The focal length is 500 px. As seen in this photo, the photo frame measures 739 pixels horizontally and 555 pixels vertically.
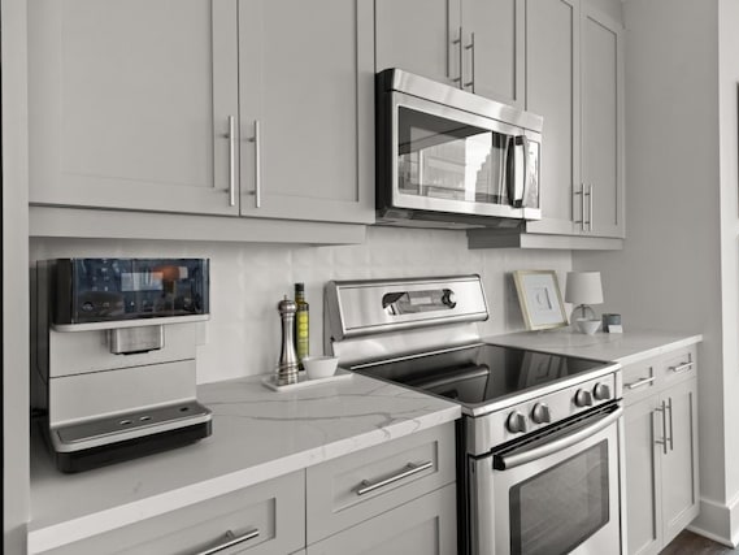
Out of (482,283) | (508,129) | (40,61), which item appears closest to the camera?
(40,61)

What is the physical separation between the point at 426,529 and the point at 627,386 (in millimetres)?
1117

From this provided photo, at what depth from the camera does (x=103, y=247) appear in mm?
1337

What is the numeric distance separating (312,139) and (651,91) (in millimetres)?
2018

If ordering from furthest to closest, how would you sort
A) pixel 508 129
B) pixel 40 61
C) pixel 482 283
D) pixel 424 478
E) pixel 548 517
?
pixel 482 283
pixel 508 129
pixel 548 517
pixel 424 478
pixel 40 61

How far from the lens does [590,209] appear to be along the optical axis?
2.32 m

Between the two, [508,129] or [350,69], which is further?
[508,129]

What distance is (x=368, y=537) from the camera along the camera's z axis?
3.65 feet

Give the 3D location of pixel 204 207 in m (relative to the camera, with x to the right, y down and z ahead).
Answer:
(-0.39, -0.16, 1.15)

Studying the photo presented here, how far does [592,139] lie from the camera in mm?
2382

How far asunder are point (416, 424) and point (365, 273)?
2.67 feet

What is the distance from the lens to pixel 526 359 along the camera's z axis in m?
1.92

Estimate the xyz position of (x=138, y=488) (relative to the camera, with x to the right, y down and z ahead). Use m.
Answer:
(-0.40, 0.36, 0.85)

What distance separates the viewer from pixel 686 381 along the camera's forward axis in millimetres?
2271

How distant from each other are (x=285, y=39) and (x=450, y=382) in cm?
111

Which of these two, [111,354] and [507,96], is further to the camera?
[507,96]

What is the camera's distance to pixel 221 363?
60.9 inches

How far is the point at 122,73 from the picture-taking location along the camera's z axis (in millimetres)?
1038

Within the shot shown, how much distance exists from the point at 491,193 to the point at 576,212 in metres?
0.69

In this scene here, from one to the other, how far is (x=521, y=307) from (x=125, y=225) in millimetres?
1851

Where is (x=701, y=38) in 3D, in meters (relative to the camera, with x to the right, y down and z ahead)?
(1.54, -1.11, 2.33)

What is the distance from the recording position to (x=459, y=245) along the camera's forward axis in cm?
226

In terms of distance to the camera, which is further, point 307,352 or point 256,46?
point 307,352
